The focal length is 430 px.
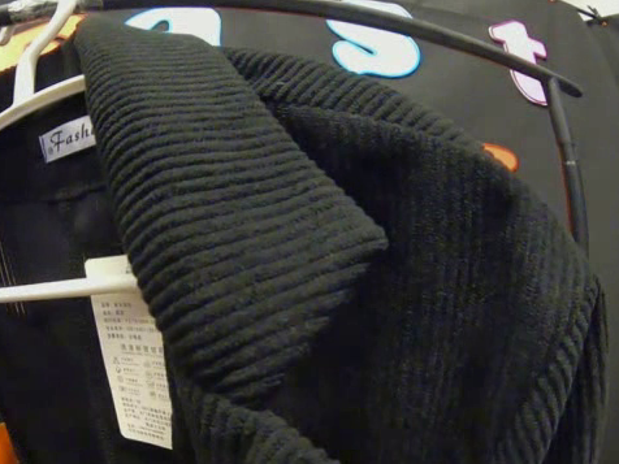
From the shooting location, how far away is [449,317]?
108 mm

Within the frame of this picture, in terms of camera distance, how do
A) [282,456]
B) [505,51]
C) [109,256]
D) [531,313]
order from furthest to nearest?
[505,51]
[109,256]
[531,313]
[282,456]

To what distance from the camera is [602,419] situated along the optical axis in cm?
9.2

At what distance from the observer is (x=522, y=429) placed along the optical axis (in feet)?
0.288

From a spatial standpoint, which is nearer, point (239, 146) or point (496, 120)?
point (239, 146)

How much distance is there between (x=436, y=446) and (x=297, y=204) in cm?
8.7

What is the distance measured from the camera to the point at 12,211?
17.7 centimetres

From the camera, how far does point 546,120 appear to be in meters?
0.916

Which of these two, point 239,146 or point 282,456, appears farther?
point 239,146

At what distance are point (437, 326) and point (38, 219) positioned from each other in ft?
0.604

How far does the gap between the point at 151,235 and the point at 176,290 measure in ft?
0.052

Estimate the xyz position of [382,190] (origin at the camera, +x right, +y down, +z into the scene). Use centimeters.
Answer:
(2.1, -1.4, 11.8)

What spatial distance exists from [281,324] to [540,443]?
0.079 metres

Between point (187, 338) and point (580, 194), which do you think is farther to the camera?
point (580, 194)

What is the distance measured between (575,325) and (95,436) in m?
0.224

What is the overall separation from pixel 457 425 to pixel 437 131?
0.095m

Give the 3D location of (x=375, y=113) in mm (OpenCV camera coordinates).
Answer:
(20, -40, 118)

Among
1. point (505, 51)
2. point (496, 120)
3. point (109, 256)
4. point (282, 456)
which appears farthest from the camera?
point (496, 120)

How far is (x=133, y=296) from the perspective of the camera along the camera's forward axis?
152 millimetres

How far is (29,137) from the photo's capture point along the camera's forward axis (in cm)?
17.1

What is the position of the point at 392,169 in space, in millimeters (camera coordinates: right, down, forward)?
(23, -21, 116)

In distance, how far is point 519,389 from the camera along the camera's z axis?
9.2 centimetres

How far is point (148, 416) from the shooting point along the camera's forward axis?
157mm
